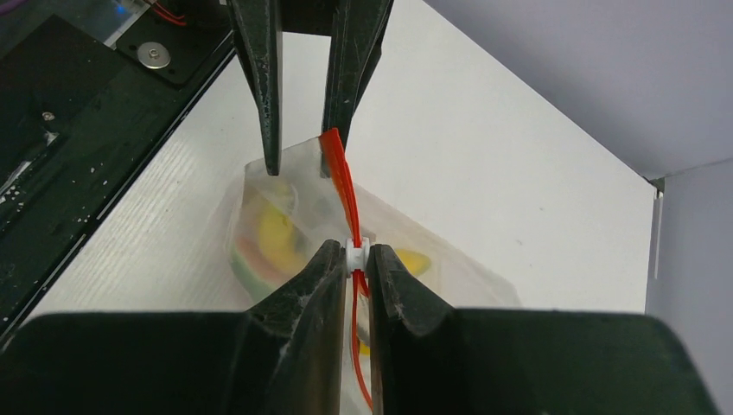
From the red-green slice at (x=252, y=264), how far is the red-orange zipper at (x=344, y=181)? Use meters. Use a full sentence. The distance separating the red-green slice at (x=252, y=264) and the red-orange zipper at (x=344, y=181) is roughly 0.242 m.
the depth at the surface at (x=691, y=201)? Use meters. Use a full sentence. The estimated depth of the surface at (x=691, y=201) from the camera is 0.663 m.
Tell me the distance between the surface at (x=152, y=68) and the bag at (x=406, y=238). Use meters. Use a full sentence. The surface at (x=152, y=68) and the bag at (x=406, y=238) sit about 0.325 m from each other.
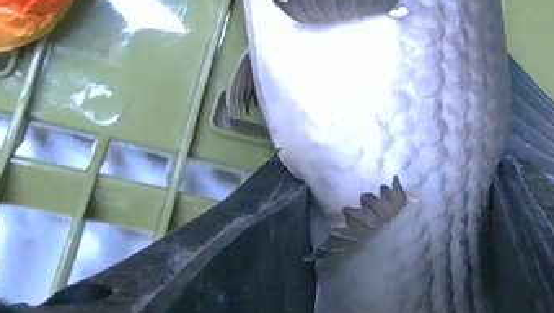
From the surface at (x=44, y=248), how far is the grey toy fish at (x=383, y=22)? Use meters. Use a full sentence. The distance separating the surface at (x=44, y=248) and the grey toy fish at (x=383, y=22) is roughly 0.088 m.
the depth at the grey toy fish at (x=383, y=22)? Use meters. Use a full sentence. The estimated depth of the grey toy fish at (x=383, y=22) from the camera is 0.108 m.
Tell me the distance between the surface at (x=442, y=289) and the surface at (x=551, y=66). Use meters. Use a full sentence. The surface at (x=442, y=289) and the surface at (x=551, y=66) sit about 0.078 m from each other.
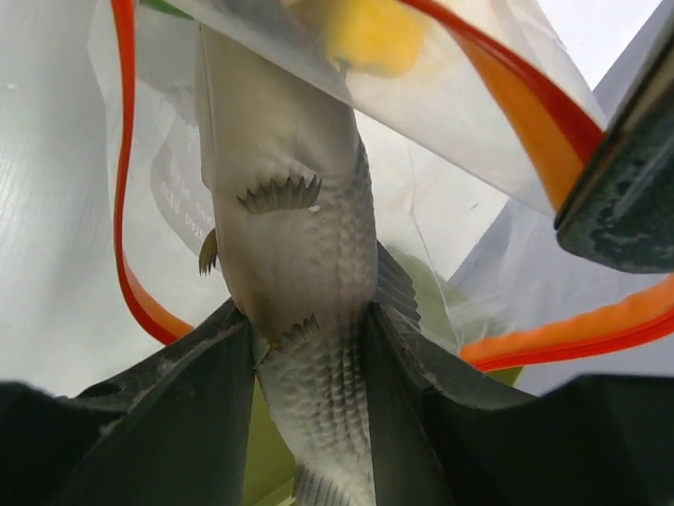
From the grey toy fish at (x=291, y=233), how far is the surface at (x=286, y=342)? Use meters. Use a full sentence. The distance separating the grey toy fish at (x=291, y=233) and the surface at (x=286, y=342) is roughly 0.030 m.
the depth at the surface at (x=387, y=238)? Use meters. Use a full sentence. The estimated depth of the surface at (x=387, y=238) from the camera is 0.499 m.
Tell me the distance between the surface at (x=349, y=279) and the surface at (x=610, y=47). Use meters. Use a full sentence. The surface at (x=349, y=279) and the surface at (x=610, y=47) sit about 0.551 m from each other.
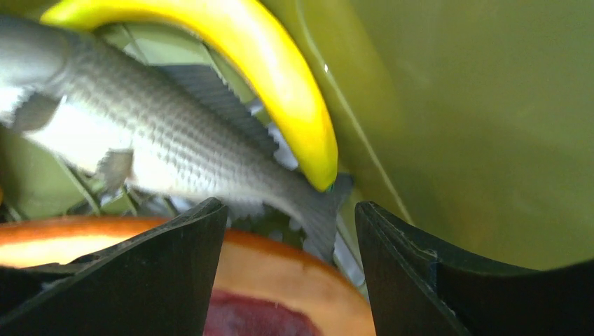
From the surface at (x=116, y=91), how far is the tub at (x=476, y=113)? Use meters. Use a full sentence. The distance separating the surface at (x=116, y=91) and the tub at (x=476, y=113) is roughly 0.139 m.
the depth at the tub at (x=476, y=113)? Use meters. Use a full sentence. The estimated depth of the tub at (x=476, y=113) from the camera is 0.096 m.
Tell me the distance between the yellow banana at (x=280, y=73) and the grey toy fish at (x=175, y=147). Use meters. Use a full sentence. The yellow banana at (x=280, y=73) and the grey toy fish at (x=175, y=147) sit about 0.060 m from each other.
